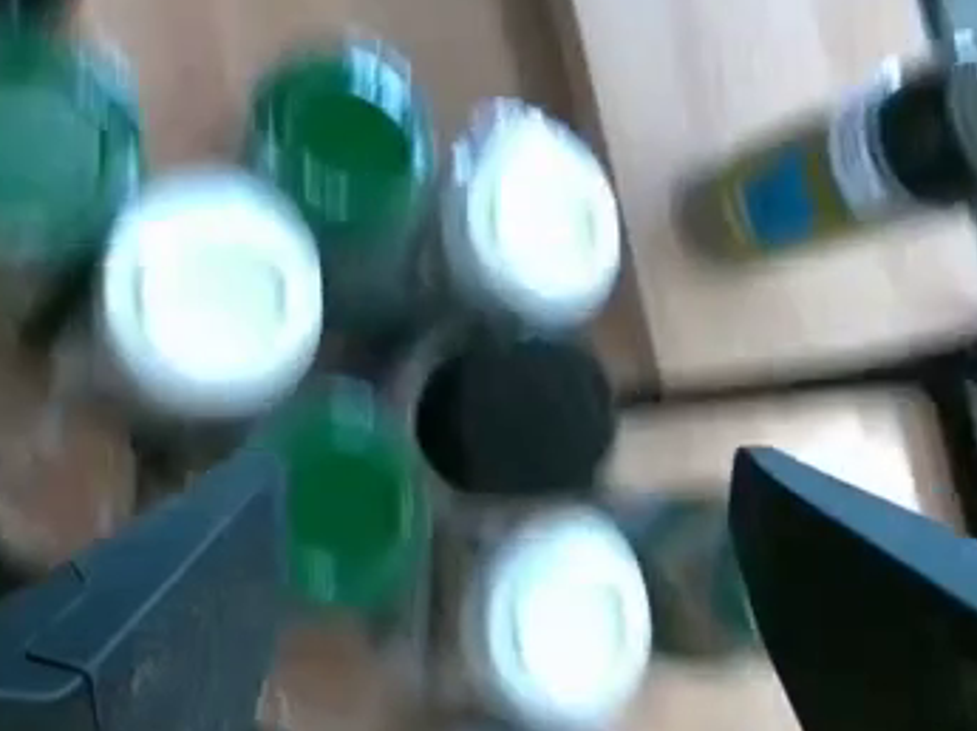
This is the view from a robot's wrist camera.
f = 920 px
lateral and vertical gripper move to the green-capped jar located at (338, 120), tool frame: left by 31 millimeters, up by 26 millimeters
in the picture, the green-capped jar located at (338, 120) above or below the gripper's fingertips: above
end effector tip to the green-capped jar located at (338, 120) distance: 118 millimeters
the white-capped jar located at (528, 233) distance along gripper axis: 118 millimeters
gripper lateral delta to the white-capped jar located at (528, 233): right by 13 millimeters
